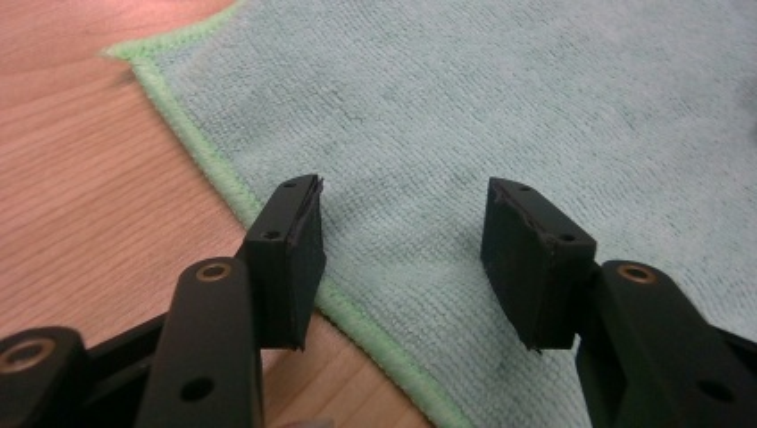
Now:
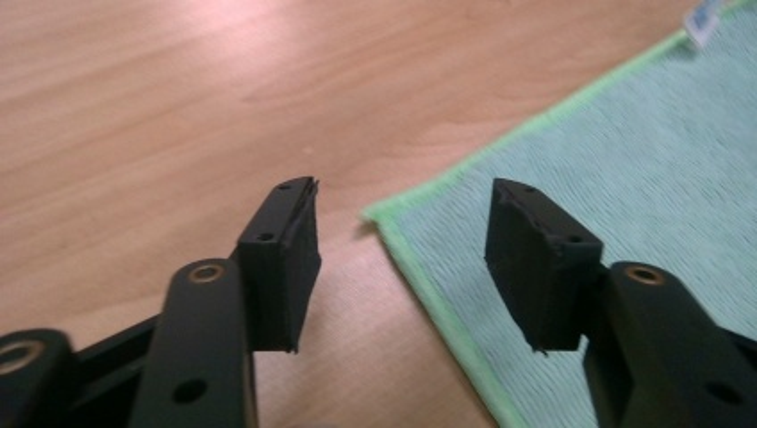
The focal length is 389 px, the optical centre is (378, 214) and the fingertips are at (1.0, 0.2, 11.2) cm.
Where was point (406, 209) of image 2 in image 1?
[167, 48]
